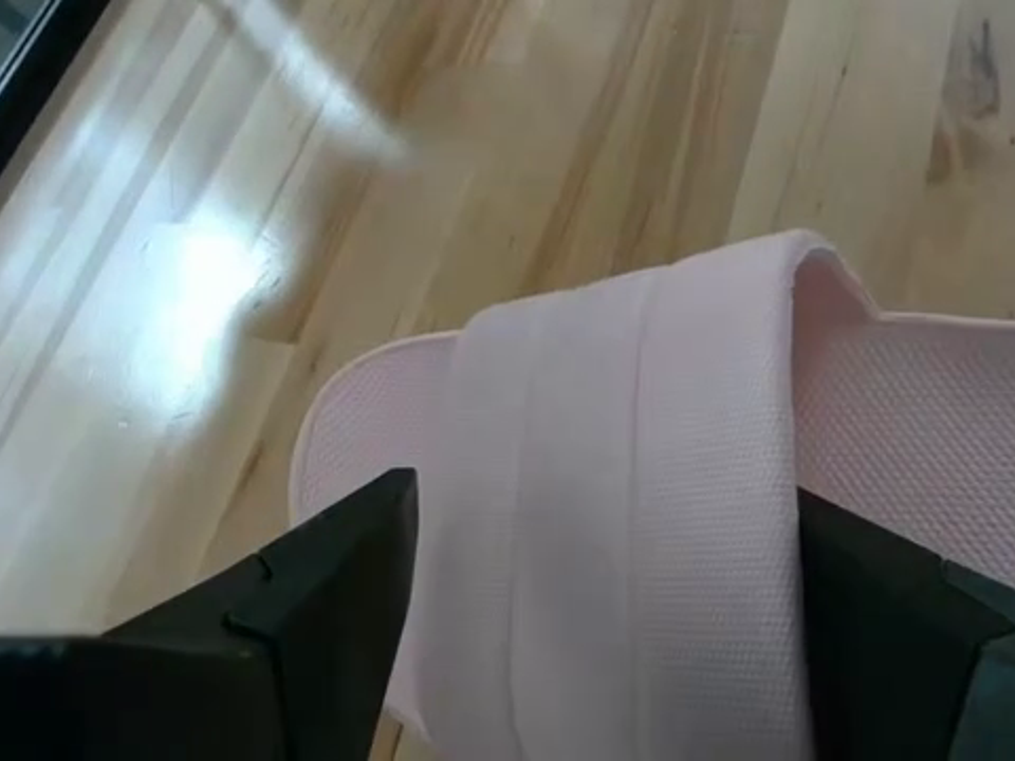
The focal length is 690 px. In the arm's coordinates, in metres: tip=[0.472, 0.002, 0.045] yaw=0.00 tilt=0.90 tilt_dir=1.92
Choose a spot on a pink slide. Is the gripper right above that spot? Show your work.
Pink slide: pixel (612, 423)
Where the gripper would land: (592, 506)
Offset right in the image ~ 0.007 m
Offset up in the image ~ 0.010 m
Image right, in the arm's axes = (cos(yaw), sin(yaw)) = (cos(0.00), sin(0.00)) = (1.000, 0.000)
Image up, in the arm's axes = (-sin(yaw), cos(yaw)) = (0.000, 1.000)
Move = offset right * image right + offset up * image up = 0.007 * (1.000, 0.000) + 0.010 * (0.000, 1.000) = (0.007, 0.010) m
Target = tip + move = (0.472, 0.002) + (0.007, 0.010) = (0.479, 0.012) m
Length of the move = sqrt(0.007**2 + 0.010**2) = 0.012 m
Lined up (within 0.02 m)? 0.012 < 0.02, so yes
